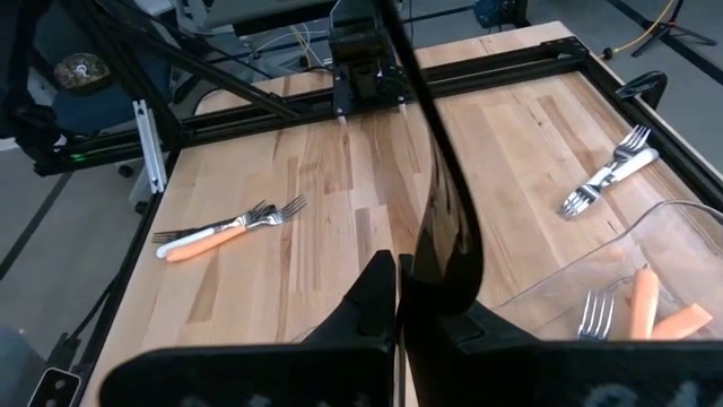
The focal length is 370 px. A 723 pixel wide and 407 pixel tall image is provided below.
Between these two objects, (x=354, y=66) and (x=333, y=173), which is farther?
(x=354, y=66)

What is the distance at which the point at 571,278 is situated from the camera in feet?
1.273

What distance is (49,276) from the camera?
5.433 feet

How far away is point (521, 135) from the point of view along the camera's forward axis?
1.788ft

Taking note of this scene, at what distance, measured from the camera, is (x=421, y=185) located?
1.688 feet

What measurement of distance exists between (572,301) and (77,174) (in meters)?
2.658

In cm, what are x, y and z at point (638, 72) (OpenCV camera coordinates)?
(143.2, -68.9, 191.9)

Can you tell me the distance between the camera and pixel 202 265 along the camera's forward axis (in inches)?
19.17

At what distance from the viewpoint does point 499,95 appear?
614 mm

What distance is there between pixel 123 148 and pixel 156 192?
165 mm

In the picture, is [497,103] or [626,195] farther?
[497,103]

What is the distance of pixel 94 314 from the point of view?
45.8cm

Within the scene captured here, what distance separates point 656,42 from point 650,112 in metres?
2.155

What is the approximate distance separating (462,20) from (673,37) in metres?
1.255

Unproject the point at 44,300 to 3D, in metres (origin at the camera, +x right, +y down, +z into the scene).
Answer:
(-1.406, 0.421, 1.569)

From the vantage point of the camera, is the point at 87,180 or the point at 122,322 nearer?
the point at 122,322

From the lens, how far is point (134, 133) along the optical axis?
70.6 centimetres
